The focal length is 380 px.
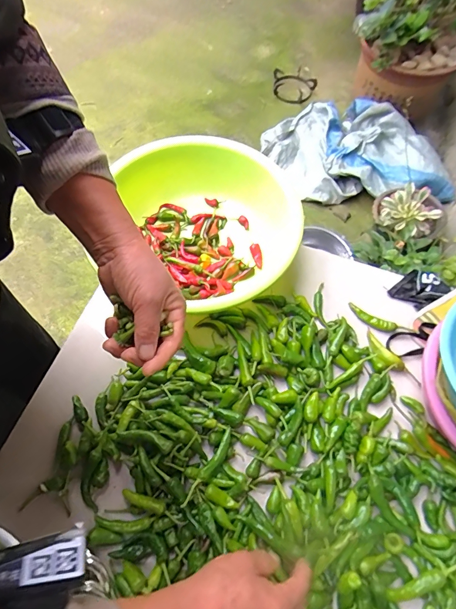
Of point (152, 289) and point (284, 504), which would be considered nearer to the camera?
point (152, 289)

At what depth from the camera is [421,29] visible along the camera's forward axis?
152.7 cm

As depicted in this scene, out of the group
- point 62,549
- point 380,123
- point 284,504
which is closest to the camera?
point 62,549

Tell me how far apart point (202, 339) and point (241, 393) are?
112mm

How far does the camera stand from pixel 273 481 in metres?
0.52

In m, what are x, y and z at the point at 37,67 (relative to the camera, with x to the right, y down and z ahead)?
(-0.164, -0.204, 0.326)

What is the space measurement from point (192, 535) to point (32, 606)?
0.27m

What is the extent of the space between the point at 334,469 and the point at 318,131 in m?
1.77

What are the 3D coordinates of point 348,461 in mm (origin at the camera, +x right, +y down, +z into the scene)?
(169, 220, 531)

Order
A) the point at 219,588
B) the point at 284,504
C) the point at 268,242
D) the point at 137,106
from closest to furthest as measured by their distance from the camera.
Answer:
the point at 219,588, the point at 284,504, the point at 268,242, the point at 137,106

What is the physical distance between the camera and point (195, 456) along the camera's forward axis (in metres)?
0.54

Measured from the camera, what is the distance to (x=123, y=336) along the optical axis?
368mm

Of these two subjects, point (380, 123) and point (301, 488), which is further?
point (380, 123)

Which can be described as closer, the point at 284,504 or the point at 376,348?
the point at 284,504

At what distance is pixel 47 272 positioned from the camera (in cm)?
145.5

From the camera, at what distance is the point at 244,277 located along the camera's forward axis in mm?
708

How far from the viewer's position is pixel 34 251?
1490mm

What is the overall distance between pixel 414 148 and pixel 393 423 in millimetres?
1519

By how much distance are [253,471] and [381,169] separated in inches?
58.88

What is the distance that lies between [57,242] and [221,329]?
1.17 metres

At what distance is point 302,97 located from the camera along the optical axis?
6.753 feet

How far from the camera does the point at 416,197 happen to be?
1.42m

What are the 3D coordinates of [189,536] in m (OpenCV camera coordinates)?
(-0.049, 0.299, 0.489)
